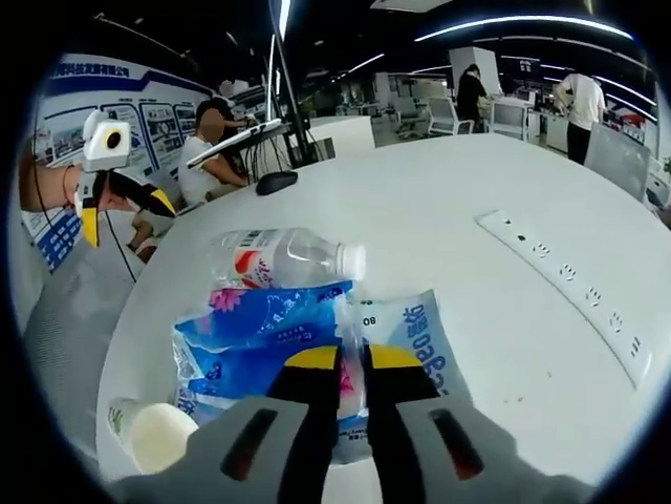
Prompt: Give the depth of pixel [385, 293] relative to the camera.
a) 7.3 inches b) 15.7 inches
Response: a

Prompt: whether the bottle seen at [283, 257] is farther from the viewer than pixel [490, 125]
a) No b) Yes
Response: a

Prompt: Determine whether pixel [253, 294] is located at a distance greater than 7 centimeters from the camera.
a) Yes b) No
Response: a

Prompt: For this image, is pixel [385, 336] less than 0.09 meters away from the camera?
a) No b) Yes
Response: a

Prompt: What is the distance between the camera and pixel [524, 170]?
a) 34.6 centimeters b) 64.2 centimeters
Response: a

